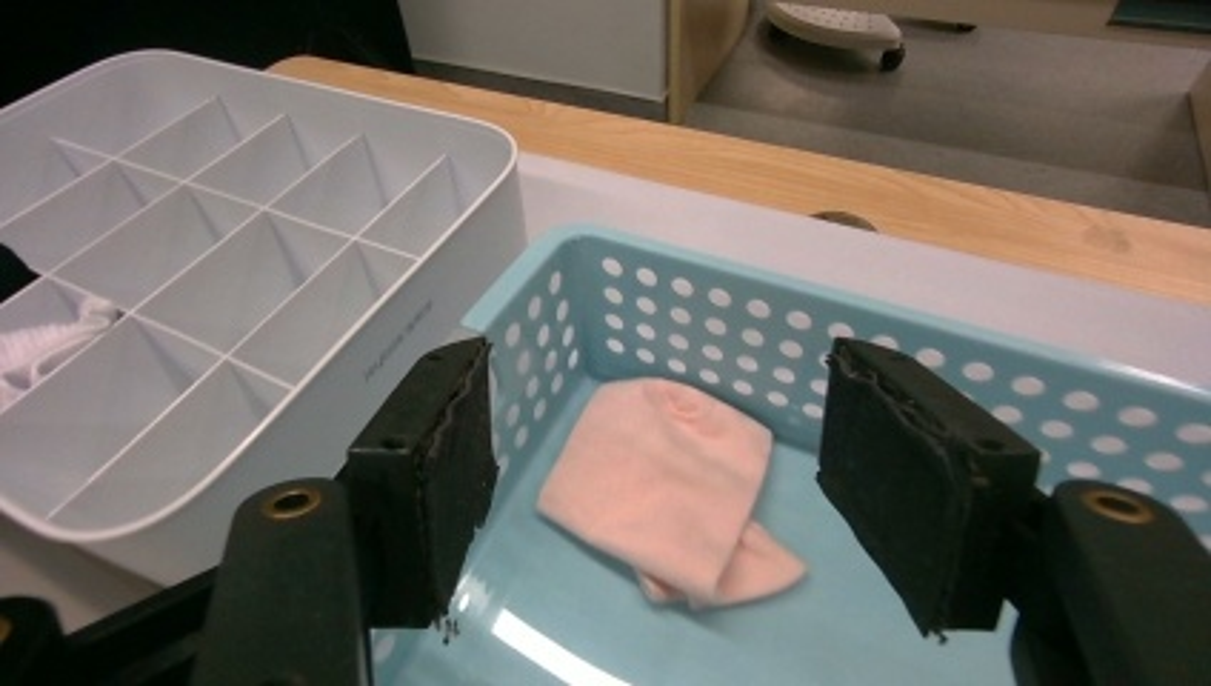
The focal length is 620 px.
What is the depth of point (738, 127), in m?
1.51
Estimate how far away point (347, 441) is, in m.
0.24
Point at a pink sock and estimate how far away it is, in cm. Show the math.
Location: (664, 481)
Edge pixels: (570, 438), (803, 565)
Apparent span = √((803 - 570)² + (565 - 438)²) = 265 px
Real span ≈ 10.1 cm
Distance = focal length × real span / apparent span = 620 × 10.1 / 265 = 23.6 cm
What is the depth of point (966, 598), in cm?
7.1
